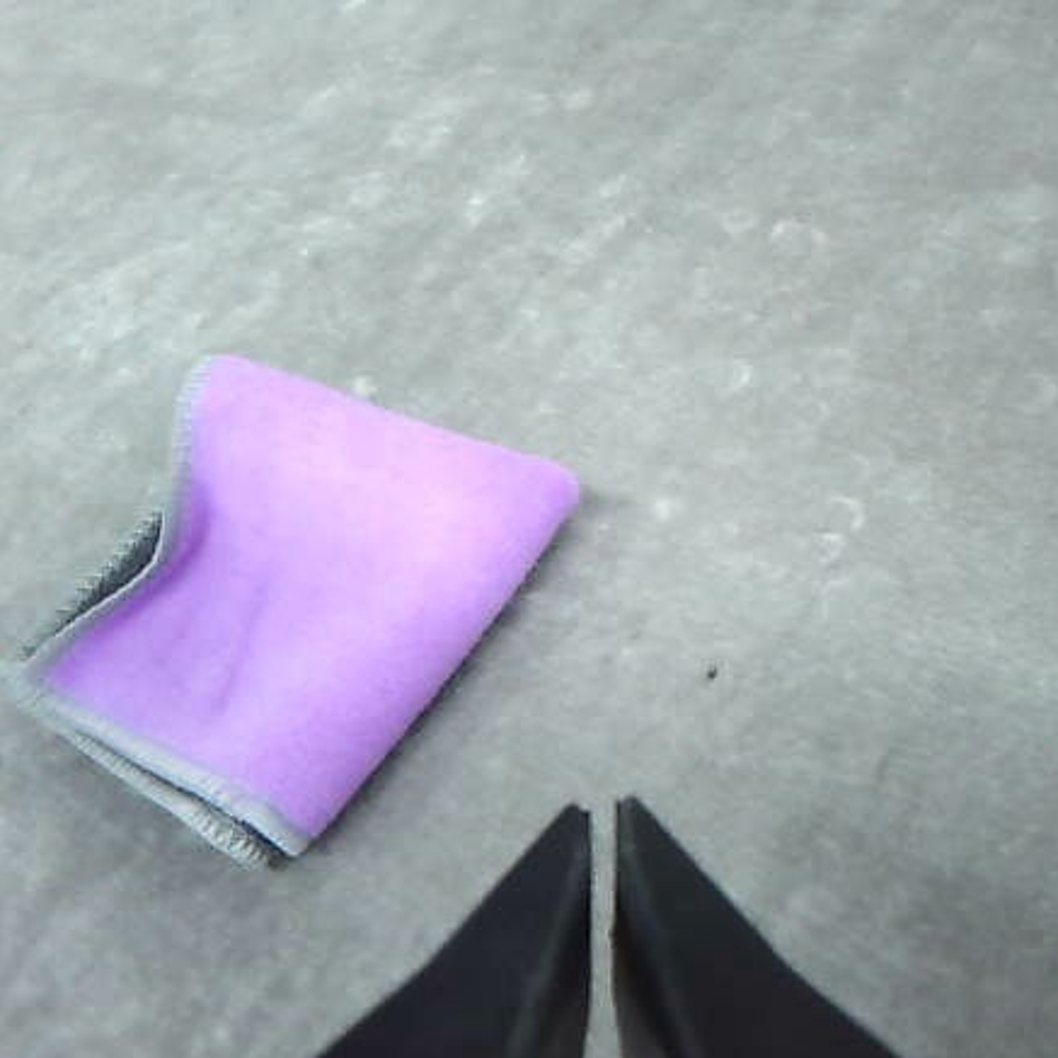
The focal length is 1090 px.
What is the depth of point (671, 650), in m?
0.277
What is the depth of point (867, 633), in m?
0.266
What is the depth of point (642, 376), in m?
0.338
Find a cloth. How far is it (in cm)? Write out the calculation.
Location: (340, 543)
Edges: (138, 791), (401, 416)
Span in the image = √((401 − 138)² + (791 − 416)²) = 458 px
True span ≈ 12.5 cm
Distance from the camera = focal length × true span / span in the image = 1090 × 12.5 / 458 = 29.7 cm
